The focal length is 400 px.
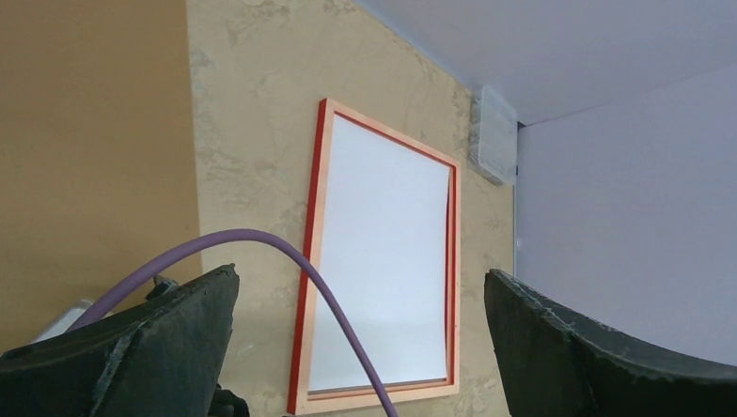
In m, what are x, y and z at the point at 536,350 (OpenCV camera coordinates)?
(0.041, 0.035, 0.097)

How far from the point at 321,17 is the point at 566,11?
1.400ft

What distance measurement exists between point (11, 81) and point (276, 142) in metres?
0.27

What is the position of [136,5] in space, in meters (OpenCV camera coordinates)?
(-0.262, -0.230, 0.460)

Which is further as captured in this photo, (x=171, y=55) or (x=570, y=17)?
(x=570, y=17)

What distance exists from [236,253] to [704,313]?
0.81m

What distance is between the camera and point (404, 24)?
76.5 cm

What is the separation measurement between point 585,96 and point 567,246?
354mm

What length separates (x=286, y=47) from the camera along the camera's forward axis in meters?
0.59

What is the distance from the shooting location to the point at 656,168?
2.683 ft

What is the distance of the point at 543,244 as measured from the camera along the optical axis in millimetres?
962

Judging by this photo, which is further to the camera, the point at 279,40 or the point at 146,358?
the point at 279,40

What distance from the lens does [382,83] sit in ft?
2.37

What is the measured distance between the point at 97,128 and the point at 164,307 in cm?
40.3

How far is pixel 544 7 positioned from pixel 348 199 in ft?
1.58

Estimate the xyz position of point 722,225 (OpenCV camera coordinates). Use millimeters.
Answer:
(653, 32, 712)

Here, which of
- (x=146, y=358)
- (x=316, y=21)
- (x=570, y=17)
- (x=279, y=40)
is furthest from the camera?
(x=570, y=17)

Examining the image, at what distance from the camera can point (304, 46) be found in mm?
615

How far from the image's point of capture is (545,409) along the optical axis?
9.1 centimetres

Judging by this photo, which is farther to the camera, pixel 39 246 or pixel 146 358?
pixel 39 246

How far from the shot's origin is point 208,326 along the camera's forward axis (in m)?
0.12

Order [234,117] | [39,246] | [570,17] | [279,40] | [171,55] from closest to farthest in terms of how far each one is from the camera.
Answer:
[39,246] → [171,55] → [234,117] → [279,40] → [570,17]

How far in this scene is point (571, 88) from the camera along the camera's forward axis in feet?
2.95
